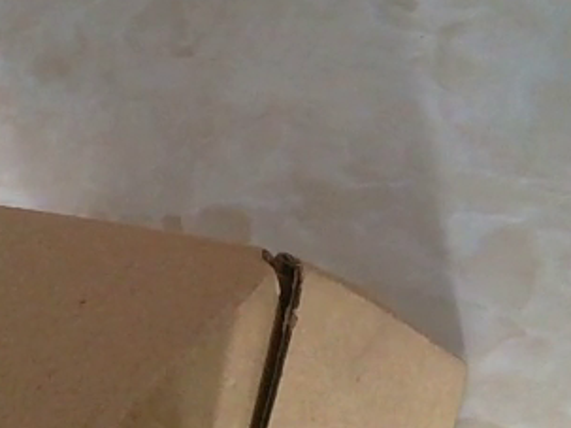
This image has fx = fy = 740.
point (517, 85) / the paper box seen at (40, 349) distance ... 19.7 centimetres
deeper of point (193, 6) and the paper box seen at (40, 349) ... point (193, 6)
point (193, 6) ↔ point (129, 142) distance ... 6.0 centimetres
